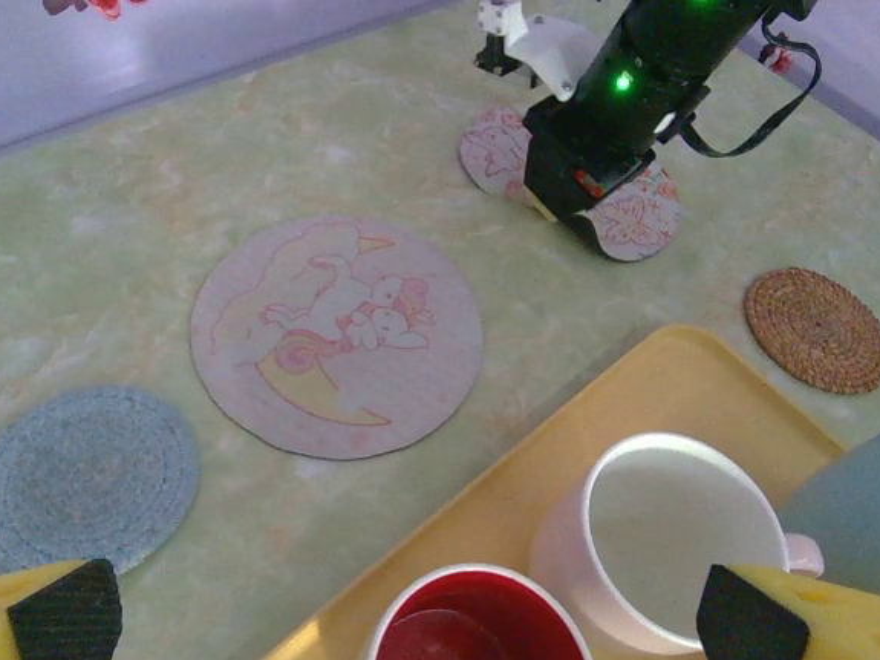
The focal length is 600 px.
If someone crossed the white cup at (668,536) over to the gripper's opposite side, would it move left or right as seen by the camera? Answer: left
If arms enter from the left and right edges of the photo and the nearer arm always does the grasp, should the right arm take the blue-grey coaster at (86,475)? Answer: no
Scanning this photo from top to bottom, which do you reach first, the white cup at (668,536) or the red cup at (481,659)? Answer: the white cup
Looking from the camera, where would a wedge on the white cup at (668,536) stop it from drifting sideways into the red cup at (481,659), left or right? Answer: left
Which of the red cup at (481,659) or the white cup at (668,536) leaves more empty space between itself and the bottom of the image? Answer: the white cup
